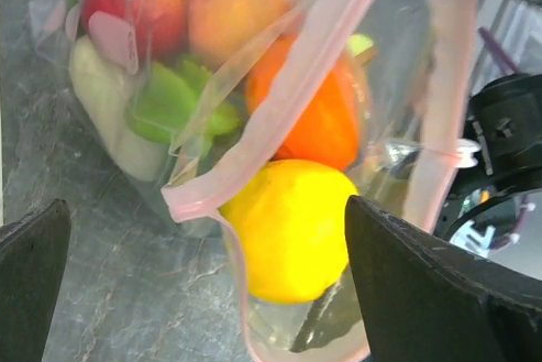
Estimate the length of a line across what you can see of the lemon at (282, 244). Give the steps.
True span ≈ 6.5 cm
Edges: (275, 303), (293, 160)
Span in the image = √((293 - 275)² + (303 - 160)²) = 144 px
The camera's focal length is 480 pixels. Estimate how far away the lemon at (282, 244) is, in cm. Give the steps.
Depth = focal length × true span / span in the image = 480 × 6.5 / 144 = 21.7 cm
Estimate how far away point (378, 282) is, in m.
0.119
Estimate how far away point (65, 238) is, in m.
0.145
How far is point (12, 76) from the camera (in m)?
0.368
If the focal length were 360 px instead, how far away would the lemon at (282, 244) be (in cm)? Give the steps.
Depth = focal length × true span / span in the image = 360 × 6.5 / 144 = 16.2 cm
